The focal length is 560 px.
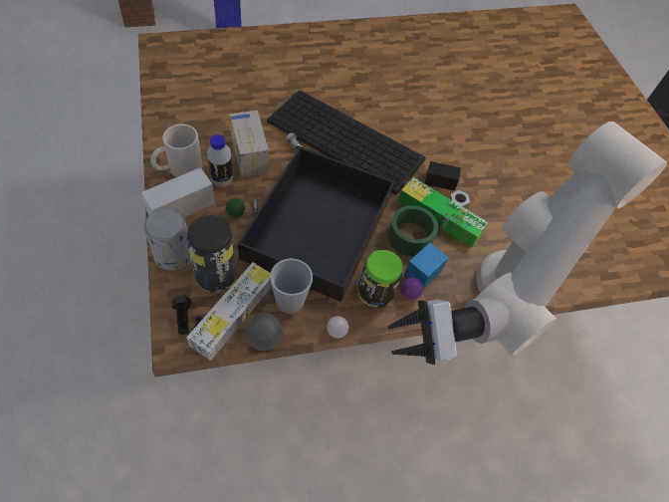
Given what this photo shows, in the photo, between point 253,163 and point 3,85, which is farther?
point 3,85

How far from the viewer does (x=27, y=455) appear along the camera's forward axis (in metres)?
1.45

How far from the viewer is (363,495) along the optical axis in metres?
1.49

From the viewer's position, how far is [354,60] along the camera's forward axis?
4.823 ft

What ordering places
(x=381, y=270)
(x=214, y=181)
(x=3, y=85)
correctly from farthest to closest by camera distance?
(x=3, y=85), (x=214, y=181), (x=381, y=270)

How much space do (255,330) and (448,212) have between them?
18.84 inches

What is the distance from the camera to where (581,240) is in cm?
90.7

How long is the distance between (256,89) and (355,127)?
0.28 metres

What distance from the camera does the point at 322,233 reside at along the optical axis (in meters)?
1.15

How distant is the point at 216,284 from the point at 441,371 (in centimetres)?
91.7

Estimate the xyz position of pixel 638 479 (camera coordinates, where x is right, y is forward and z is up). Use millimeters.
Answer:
(839, 1586, -631)

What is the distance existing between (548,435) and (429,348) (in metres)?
0.94

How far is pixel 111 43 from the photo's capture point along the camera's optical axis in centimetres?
238.3

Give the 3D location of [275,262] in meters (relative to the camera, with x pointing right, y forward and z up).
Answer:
(-0.113, 1.055, -0.022)

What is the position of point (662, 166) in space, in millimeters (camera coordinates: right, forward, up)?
(505, 887, 130)

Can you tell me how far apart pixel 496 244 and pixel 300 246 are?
1.347 ft

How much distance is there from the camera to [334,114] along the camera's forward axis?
4.359 ft

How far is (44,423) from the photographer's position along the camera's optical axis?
1.50m

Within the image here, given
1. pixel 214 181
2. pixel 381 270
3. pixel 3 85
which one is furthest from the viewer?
pixel 3 85

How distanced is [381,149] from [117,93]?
1.43 m

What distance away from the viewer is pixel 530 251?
3.085 feet
